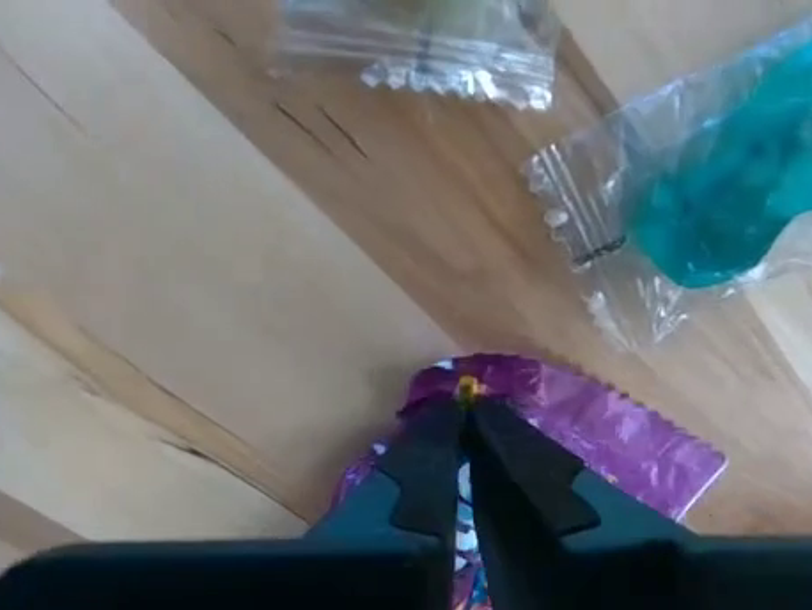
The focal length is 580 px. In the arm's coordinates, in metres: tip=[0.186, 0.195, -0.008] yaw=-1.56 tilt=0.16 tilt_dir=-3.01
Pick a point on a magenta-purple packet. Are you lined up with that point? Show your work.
Magenta-purple packet: pixel (616, 447)
Going straight down, the gripper lands at: (468, 411)
Error right in the image ≈ 0.028 m
Error up in the image ≈ -0.004 m
Image right, in the arm's axes = (cos(yaw), sin(yaw)) = (cos(-1.56), sin(-1.56)) = (0.011, -1.000)
Image up, in the arm's axes = (-sin(yaw), cos(yaw)) = (1.000, 0.011)
Move = error right · image right + error up · image up = 0.028 · (0.011, -1.000) + (-0.004) · (1.000, 0.011) = (-0.004, -0.028) m
Goal = tip + move = (0.186, 0.195) + (-0.004, -0.028) = (0.182, 0.167) m
Length of the move = √((-0.004)² + (-0.028)²) = 0.028 m
Lined up (within 0.02 m)? 0.028 ≥ 0.02, so no
